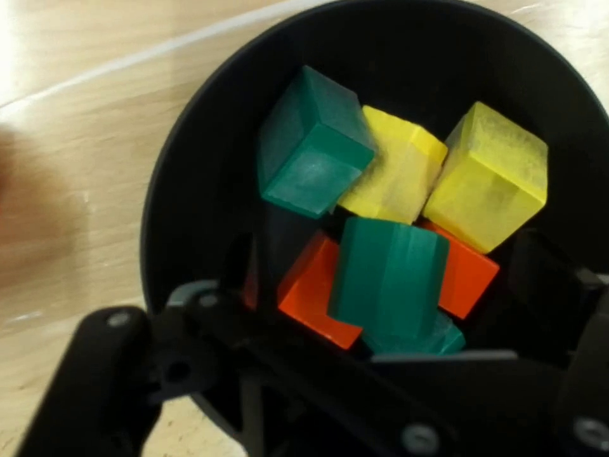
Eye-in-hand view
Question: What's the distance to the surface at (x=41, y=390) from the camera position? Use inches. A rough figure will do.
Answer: 9 inches.

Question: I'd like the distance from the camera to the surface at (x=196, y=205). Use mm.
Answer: 173 millimeters.

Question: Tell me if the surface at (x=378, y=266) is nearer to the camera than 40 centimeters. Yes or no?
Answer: Yes.

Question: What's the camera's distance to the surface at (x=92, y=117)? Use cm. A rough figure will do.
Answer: 20 centimeters.

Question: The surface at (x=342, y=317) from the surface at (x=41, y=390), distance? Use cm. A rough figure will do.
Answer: 16 centimeters.

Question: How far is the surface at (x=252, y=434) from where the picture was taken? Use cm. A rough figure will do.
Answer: 10 centimeters.

